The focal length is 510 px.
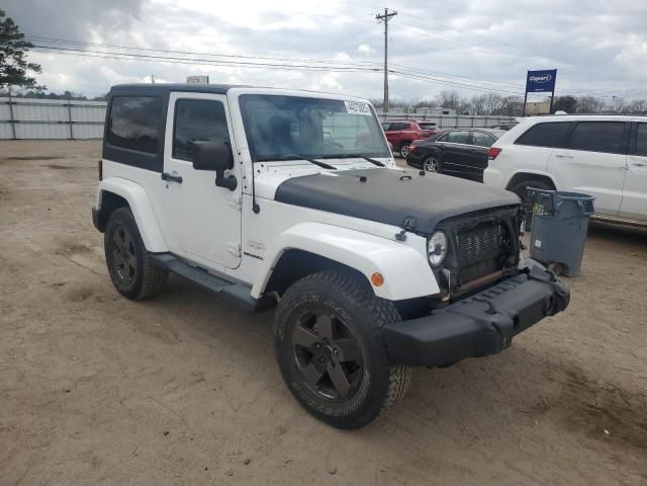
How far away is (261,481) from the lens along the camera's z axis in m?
2.71

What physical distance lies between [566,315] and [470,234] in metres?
2.50

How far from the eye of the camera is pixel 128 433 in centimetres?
304

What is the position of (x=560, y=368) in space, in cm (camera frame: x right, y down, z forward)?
(185, 97, 401)

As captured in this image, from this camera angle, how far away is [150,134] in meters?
4.60

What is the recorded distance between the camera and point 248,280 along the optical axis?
3807mm

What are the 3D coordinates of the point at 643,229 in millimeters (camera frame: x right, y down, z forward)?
(5664, -242, 9094)

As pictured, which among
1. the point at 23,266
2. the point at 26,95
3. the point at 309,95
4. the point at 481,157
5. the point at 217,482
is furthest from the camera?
the point at 26,95

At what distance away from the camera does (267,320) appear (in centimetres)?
473

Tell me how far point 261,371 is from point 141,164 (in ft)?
7.37

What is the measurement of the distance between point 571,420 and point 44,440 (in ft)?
10.6

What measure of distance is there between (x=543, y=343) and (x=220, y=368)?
2.72 meters

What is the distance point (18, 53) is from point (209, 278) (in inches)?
1426

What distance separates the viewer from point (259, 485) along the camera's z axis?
2.68 metres

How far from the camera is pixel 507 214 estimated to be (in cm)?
351

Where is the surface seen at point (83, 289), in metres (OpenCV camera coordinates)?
(-2.51, 0.48, 5.38)

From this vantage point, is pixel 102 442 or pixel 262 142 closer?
pixel 102 442

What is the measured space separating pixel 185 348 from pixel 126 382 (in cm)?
61

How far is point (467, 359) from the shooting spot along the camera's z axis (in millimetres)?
4086

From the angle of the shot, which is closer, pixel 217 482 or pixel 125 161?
pixel 217 482

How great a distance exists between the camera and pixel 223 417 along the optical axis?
3.23 meters

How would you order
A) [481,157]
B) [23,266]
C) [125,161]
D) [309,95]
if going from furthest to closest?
1. [481,157]
2. [23,266]
3. [125,161]
4. [309,95]

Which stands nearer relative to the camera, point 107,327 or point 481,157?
point 107,327
